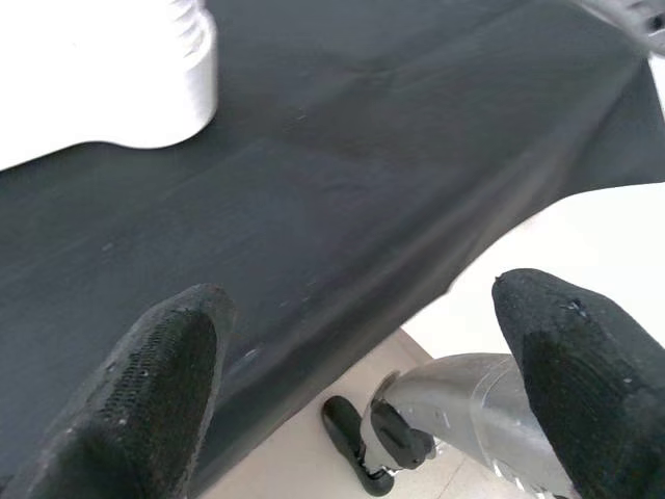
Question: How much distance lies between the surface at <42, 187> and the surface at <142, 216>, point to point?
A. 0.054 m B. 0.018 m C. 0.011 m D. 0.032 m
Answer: A

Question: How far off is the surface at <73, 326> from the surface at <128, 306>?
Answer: 0.024 m

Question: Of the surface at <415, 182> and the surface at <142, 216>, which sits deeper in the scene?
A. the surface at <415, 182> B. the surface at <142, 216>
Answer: A

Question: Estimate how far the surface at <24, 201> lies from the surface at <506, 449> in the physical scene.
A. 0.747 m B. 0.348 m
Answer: B

